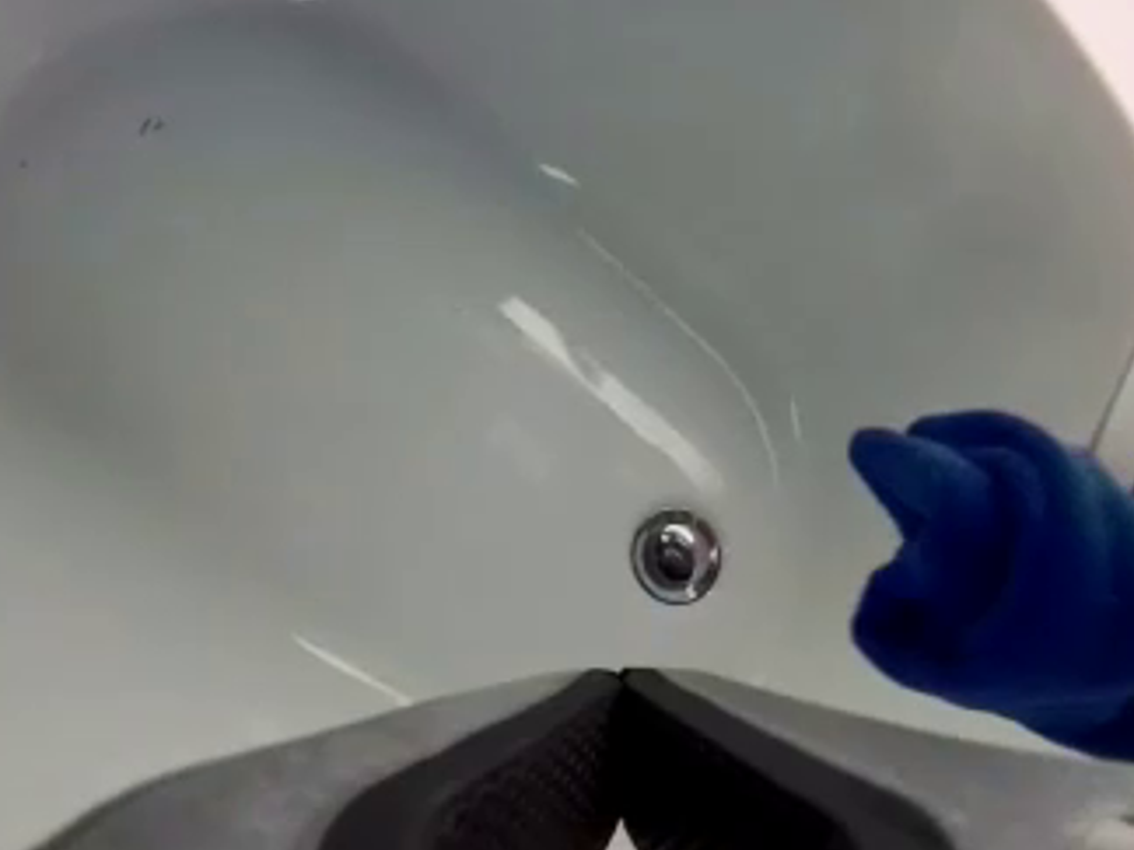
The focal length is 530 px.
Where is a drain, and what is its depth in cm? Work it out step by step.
Pixel: (677, 557)
Edge pixels: (675, 512), (675, 603)
Size in pixels = 603 - 512 = 91 px
Physical size ≈ 6.4 cm
Depth = focal length * physical size / size in pixels = 530 * 6.4 / 91 = 37.3 cm
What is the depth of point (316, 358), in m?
0.321
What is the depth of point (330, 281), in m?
0.334
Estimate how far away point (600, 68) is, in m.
0.338
